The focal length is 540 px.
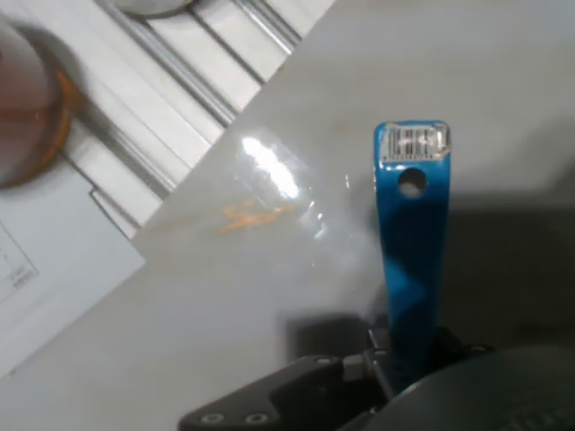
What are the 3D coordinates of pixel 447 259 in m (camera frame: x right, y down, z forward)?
(0.075, 0.021, 0.252)

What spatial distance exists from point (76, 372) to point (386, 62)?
20.7cm

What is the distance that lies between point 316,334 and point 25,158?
0.500ft

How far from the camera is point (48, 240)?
26.2 cm

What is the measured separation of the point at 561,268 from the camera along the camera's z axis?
0.819 feet

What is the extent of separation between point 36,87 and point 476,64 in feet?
0.64

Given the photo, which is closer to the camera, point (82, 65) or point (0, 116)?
point (0, 116)

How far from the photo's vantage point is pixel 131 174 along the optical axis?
26.0 centimetres

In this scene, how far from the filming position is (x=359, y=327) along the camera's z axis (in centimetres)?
25.5

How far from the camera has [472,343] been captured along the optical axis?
25.2cm

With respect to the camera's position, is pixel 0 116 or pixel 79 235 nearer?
pixel 0 116

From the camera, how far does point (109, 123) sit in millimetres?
260

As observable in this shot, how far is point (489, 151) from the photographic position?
0.25m

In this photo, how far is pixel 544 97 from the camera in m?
0.25

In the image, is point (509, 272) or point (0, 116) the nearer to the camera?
point (0, 116)

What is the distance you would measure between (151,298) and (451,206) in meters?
0.15

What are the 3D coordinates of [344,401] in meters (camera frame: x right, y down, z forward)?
(0.014, 0.046, 0.133)

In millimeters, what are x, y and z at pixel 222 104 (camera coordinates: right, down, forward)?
(-31, -52, 257)

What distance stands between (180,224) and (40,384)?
0.332ft

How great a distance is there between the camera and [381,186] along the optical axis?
0.436ft
